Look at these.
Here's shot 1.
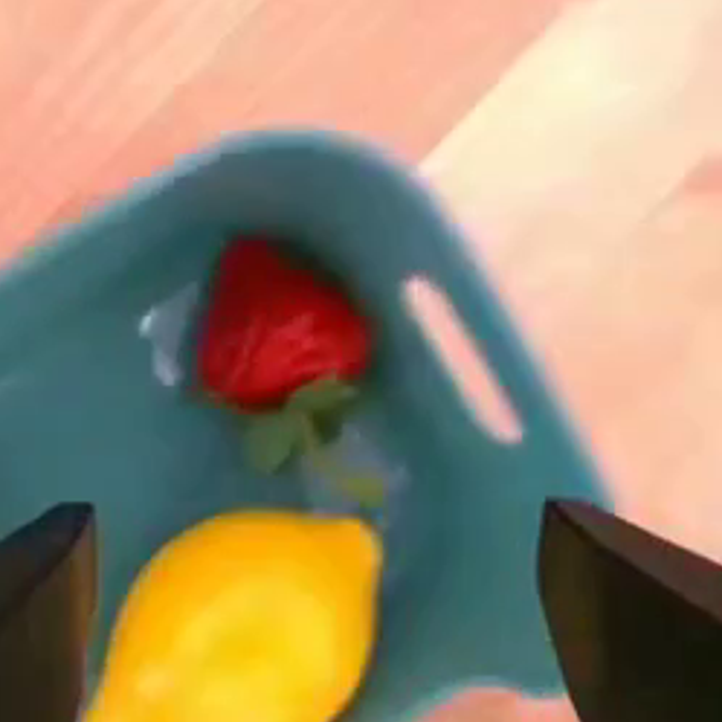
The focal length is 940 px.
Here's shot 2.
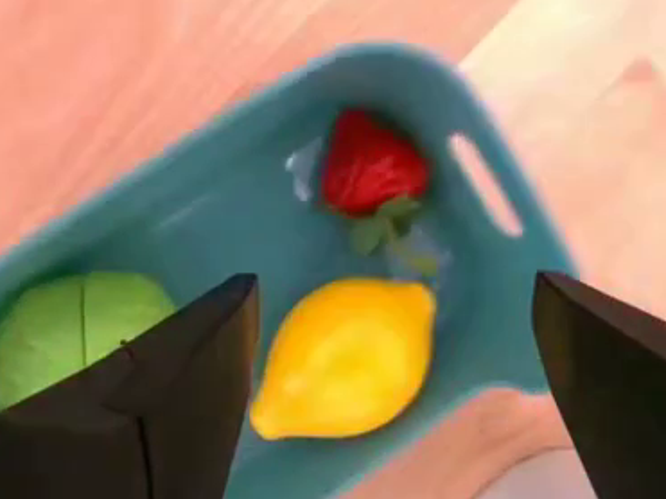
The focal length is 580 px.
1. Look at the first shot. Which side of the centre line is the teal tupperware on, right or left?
Left.
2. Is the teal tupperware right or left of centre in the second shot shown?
Left.
